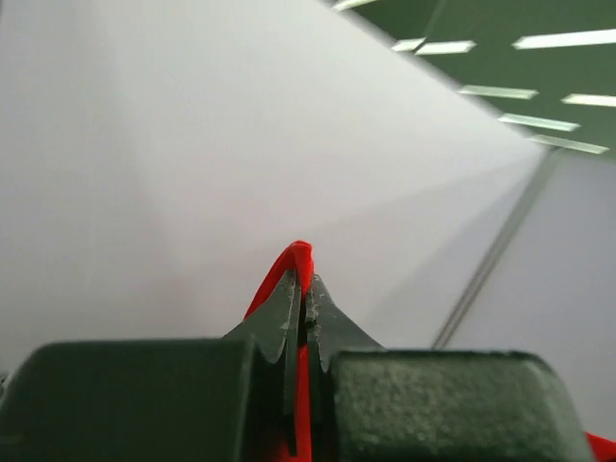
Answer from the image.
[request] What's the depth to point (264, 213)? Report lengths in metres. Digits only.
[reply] 0.794
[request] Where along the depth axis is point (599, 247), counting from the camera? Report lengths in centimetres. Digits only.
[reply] 87.0
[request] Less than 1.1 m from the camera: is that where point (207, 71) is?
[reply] yes
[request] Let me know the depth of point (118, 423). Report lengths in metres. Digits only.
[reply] 0.029
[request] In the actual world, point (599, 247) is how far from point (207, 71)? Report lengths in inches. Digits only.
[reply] 37.0
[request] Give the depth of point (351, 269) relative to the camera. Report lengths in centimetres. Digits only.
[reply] 92.6
